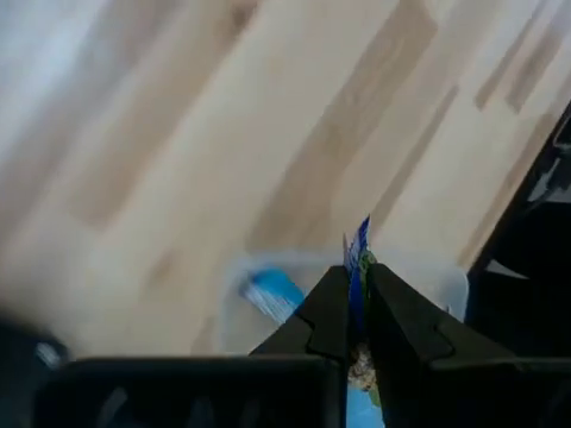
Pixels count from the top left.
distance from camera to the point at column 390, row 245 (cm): 36.6
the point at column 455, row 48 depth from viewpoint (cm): 35.1
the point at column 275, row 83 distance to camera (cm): 30.9
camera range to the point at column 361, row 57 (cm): 32.6
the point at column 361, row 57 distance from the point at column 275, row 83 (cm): 8.0
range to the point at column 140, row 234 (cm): 30.0
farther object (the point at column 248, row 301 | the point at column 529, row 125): point at column 529, row 125
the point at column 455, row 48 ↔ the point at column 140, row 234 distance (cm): 32.3
